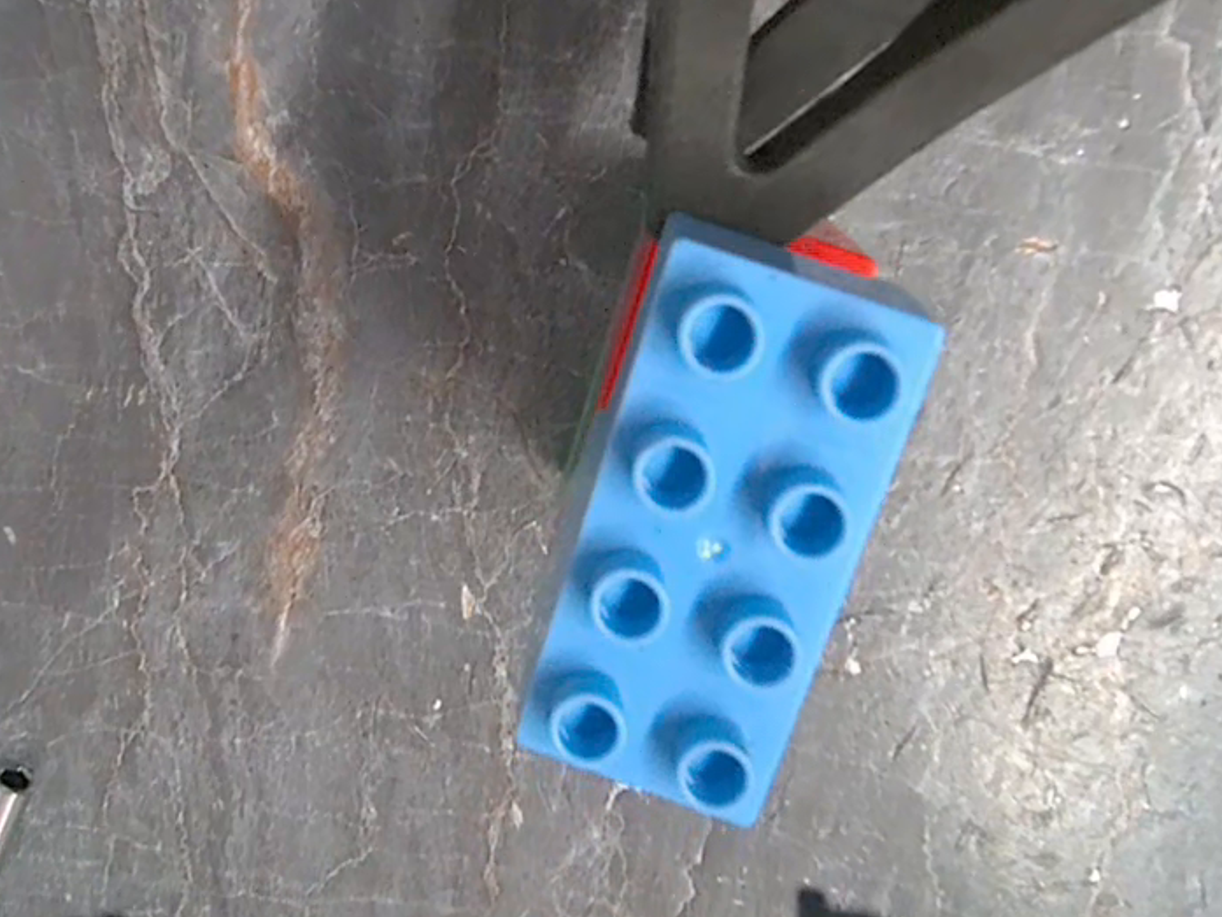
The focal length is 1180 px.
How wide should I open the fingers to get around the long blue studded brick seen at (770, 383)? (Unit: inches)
Probably around 1.3 in.
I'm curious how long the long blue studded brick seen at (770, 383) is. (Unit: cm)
Roughly 6.4 cm at its longest.
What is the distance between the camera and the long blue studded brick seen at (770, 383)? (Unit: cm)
13.2 cm.
